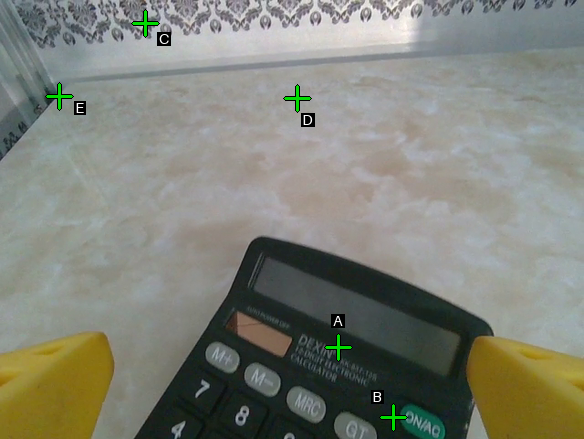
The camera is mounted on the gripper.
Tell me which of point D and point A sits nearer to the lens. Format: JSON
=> {"result": "point A"}
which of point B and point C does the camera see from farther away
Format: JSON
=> {"result": "point C"}
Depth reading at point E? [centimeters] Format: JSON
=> {"result_cm": 42.2}
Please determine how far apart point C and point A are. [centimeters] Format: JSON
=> {"result_cm": 43.4}
